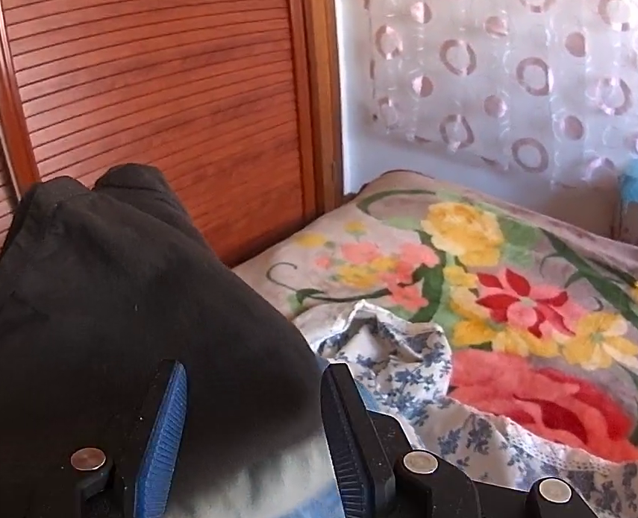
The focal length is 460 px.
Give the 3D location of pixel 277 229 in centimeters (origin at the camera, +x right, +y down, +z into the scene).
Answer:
(-10.4, -7.4, 117.0)

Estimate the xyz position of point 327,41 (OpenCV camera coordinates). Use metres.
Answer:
(0.063, -0.950, 1.862)

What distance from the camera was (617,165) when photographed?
1.473m

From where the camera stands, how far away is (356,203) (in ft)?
3.960

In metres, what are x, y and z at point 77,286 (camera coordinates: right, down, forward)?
(-0.090, 0.011, 0.155)

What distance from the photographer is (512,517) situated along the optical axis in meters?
0.073

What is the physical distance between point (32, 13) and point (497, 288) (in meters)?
0.973

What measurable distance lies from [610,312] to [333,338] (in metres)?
0.593

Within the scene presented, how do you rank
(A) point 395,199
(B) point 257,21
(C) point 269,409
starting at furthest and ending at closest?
(A) point 395,199 > (B) point 257,21 > (C) point 269,409

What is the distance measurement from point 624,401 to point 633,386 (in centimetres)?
4.8

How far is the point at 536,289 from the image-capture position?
89.8 cm

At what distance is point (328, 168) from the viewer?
134.8cm

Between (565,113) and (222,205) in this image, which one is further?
(565,113)

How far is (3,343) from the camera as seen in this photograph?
14.7 cm

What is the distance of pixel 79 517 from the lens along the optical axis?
6.0 cm

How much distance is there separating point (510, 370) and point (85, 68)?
852mm

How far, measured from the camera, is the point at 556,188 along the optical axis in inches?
65.73

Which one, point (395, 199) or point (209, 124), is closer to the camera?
point (209, 124)

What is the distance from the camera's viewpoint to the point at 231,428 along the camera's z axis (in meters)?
0.134

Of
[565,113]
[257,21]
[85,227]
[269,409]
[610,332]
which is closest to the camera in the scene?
[269,409]

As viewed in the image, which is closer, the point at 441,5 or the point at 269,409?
the point at 269,409

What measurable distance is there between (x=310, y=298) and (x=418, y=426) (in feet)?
1.043

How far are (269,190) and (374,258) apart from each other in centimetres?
31.4
